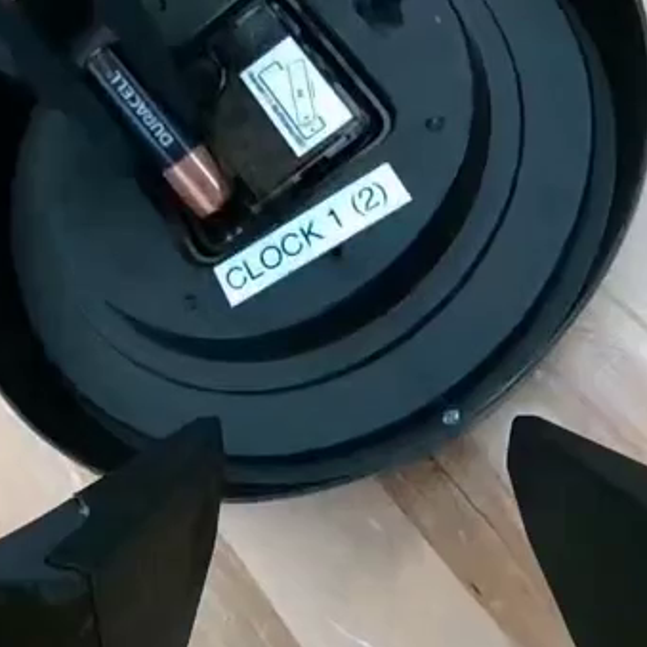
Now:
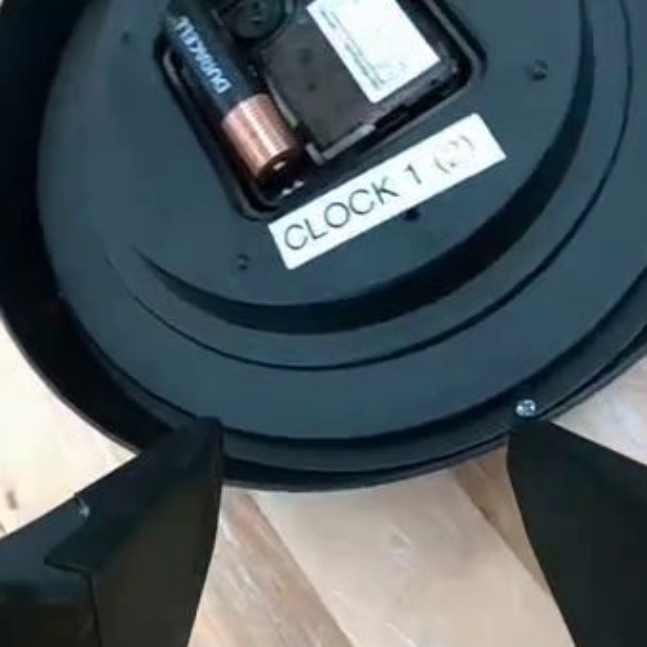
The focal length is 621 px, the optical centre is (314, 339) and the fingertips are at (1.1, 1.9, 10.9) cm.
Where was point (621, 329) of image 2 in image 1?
[527, 342]
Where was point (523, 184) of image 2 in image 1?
[429, 220]
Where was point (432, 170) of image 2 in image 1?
[351, 214]
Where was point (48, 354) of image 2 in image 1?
[20, 387]
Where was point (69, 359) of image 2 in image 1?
[40, 392]
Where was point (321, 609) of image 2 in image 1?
[265, 604]
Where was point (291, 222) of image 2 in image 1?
[232, 265]
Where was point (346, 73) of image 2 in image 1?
[275, 131]
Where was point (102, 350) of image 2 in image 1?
[72, 383]
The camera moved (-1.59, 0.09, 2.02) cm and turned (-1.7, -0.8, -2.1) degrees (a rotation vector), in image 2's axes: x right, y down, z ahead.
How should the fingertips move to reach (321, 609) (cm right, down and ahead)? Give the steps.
In image 1: (265, 604)
Lens distortion: small
Corrected for the turn = (265, 604) rotated by (1.7, 0.8, 2.1) degrees = (265, 580)
Disparity in x = 265 − 321 = -56 px
Pixels from centre = 265 − 314 = -49 px
Depth = (focal length × move right − pixels from centre × move ahead) / disparity = (621 × (-1.59) − (-49) × 2.02) / (-56) = (-987.39 − (-98.98)) / (-56) = -888.41 / (-56) = 15.9 cm
Right of the camera = (x − centre x) × depth / focal length = (321 − 314) × 15.9 / 621 = 0.2 cm
Down from the camera = (y − centre y) × depth / focal length = (609 − 339) × 15.9 / 621 = 6.9 cm
From the fingertips = (right, down, depth) − fingertips = (0.2, 6.9, 15.9) − (1.1, 1.9, 10.9) = (-0.9, 5.0, 5.0) cm
Would closing now pinch that exact spot? no
